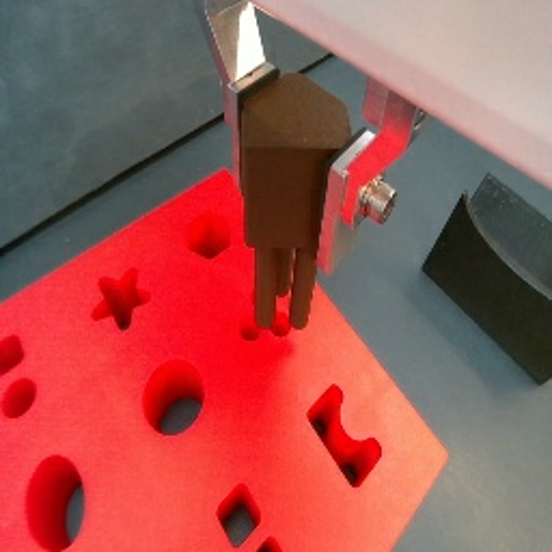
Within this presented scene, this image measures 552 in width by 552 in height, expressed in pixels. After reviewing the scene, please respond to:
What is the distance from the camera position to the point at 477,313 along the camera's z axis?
0.965ft

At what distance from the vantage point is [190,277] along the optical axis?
236mm

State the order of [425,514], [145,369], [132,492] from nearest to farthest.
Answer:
1. [132,492]
2. [145,369]
3. [425,514]

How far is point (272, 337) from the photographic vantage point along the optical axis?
0.725ft

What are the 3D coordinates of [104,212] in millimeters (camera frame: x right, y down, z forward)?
(-157, -47, 320)

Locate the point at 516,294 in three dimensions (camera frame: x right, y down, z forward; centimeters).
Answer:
(19.2, 0.9, 26.1)

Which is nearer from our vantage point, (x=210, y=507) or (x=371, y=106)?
(x=371, y=106)

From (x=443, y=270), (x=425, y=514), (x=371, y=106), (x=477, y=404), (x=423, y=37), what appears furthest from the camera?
(x=443, y=270)

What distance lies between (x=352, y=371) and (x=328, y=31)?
167mm

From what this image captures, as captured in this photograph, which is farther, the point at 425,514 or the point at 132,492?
the point at 425,514

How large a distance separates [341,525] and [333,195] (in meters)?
0.14

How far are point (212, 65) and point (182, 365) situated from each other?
0.903ft

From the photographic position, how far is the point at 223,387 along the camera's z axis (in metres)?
0.20

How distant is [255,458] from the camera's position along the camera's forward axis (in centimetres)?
18.7

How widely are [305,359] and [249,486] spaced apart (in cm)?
6.7

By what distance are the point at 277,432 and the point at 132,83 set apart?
0.29m

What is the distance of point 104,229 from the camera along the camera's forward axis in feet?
1.02

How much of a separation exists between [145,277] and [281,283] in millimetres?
103

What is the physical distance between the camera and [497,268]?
26.4 cm

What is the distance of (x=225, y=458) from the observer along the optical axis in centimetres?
18.6

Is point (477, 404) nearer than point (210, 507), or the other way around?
point (210, 507)

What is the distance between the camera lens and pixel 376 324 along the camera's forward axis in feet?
0.95

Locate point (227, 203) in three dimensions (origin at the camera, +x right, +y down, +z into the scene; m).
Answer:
(-0.034, -0.045, 0.270)
